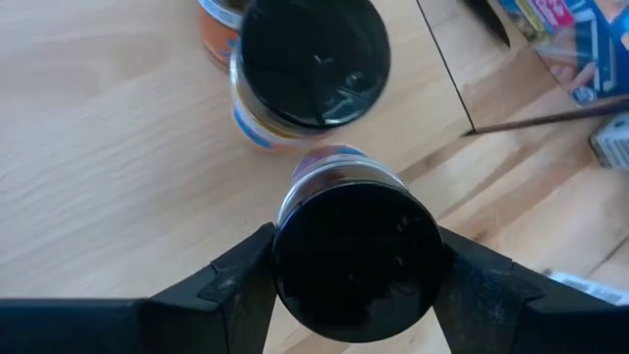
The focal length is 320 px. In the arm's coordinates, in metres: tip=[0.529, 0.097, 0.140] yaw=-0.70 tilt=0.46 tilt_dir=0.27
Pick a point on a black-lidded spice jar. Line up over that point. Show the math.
Black-lidded spice jar: at (355, 257)
Spot straight below the gripper: (346, 235)
Offset right in the image ≈ -0.006 m, ignoring height (the point only appears right of the landing spot because of the viewpoint)
Offset up in the image ≈ -0.002 m
Image right, in the arm's axes = (cos(yaw), sin(yaw)) = (cos(-0.70), sin(-0.70)) = (0.765, -0.644)
Image up, in the arm's axes = (-sin(yaw), cos(yaw)) = (0.644, 0.765)
Move = offset right × image right + offset up × image up = -0.006 × (0.765, -0.644) + (-0.002) × (0.644, 0.765) = (-0.006, 0.002) m
Target = tip + move = (0.529, 0.097) + (-0.006, 0.002) = (0.523, 0.099) m
Distance to move = √((-0.006)² + 0.002²) = 0.006 m
Lined up before the move (within 0.02 m)? 0.006 < 0.02, so yes
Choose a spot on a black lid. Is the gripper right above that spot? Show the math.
Black lid: at (310, 64)
Spot straight below the gripper: (346, 235)
Offset right in the image ≈ -0.016 m
Offset up in the image ≈ 0.050 m
Image right, in the arm's axes = (cos(yaw), sin(yaw)) = (cos(-0.70), sin(-0.70)) = (0.765, -0.644)
Image up, in the arm's axes = (-sin(yaw), cos(yaw)) = (0.644, 0.765)
Move = offset right × image right + offset up × image up = -0.016 × (0.765, -0.644) + 0.050 × (0.644, 0.765) = (0.020, 0.049) m
Target = tip + move = (0.529, 0.097) + (0.020, 0.049) = (0.549, 0.146) m
Distance to move = √(0.020² + 0.049²) = 0.053 m
Lined up (within 0.02 m)? 0.053 ≥ 0.02, so no
